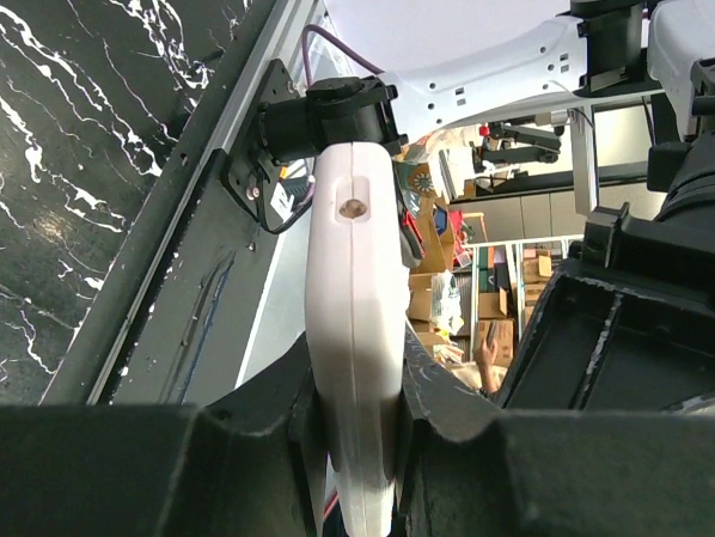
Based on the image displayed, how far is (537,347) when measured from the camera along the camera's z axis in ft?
0.551

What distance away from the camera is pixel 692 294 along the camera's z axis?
0.488 ft

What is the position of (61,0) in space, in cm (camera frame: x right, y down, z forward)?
(-19.3, -17.5, 30.4)

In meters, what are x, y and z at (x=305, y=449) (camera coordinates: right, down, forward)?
(-0.008, 0.029, 0.075)

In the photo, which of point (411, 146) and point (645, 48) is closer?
point (645, 48)

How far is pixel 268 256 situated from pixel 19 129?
0.260m

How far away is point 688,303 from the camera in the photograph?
0.146 metres

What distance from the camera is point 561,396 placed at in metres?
0.153

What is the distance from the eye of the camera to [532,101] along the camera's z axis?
747mm

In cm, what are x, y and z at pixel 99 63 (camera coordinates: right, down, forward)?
(-18.1, -14.4, 32.7)

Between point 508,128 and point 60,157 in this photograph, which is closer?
point 60,157

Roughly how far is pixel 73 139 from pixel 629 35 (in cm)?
46.6

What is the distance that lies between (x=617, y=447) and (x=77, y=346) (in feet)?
1.099

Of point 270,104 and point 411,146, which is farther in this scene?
point 411,146

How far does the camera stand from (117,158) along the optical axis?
337 millimetres

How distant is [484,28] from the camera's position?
69.4 centimetres

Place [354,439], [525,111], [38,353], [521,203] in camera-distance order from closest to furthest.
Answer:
[354,439], [38,353], [525,111], [521,203]

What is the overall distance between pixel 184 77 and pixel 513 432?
44.4 cm

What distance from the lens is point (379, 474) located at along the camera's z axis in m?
0.100

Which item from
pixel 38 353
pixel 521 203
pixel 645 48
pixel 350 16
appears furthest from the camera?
pixel 521 203

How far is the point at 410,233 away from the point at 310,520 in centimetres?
79.3

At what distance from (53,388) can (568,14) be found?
529mm

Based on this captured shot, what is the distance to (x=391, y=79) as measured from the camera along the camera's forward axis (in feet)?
1.417
